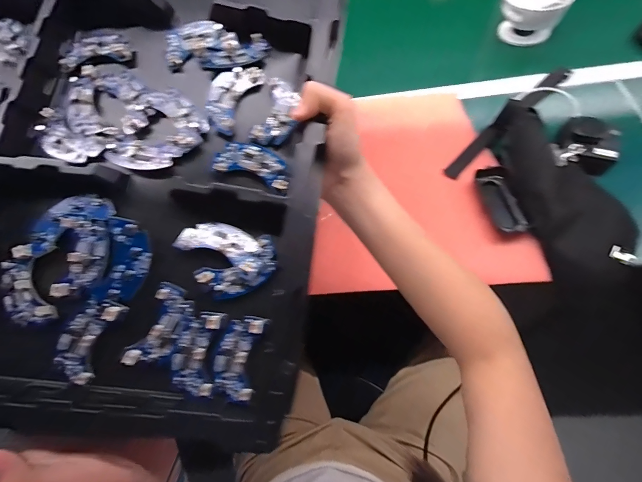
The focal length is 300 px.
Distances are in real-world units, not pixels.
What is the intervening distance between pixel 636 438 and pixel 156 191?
1481 mm

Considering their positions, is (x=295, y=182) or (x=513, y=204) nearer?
(x=295, y=182)

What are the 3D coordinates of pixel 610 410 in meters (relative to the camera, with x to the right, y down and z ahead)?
(0.967, 0.565, 1.006)

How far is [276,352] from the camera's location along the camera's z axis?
9.29 inches

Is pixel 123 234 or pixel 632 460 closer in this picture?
pixel 123 234

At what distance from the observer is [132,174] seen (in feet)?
0.800

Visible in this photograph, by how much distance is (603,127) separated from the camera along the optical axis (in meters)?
0.447

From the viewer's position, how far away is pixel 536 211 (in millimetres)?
418

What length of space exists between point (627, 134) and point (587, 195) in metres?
0.225

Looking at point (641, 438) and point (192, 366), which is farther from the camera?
point (641, 438)

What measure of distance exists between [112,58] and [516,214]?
507mm

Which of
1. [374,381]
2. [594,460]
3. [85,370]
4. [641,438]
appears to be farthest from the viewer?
[594,460]

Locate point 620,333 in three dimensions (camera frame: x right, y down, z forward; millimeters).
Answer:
(1004, 311, 1011)

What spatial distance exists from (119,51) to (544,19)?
77.1cm

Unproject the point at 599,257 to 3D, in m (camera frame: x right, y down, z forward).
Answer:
(0.365, 0.021, 0.396)

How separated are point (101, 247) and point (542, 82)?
0.723 m

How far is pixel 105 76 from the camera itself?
0.260m

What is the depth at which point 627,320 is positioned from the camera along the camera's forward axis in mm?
998

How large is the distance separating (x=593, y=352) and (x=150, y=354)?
4.611 feet

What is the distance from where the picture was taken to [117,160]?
243mm

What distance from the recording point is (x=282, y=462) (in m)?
0.484

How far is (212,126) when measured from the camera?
25.4cm

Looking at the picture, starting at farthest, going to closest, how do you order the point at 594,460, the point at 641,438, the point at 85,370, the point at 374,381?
the point at 594,460 > the point at 641,438 > the point at 374,381 > the point at 85,370
